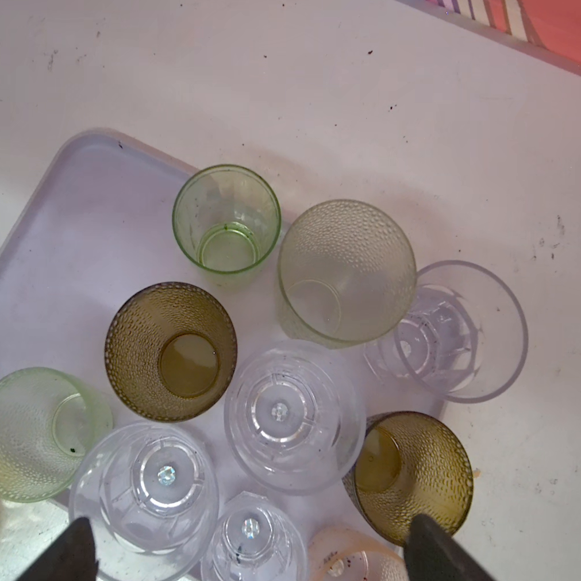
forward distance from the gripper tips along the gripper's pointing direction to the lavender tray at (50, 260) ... 25.5 cm
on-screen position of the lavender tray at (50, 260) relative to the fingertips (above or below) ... above
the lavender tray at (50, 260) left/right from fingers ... left by 17.4 cm
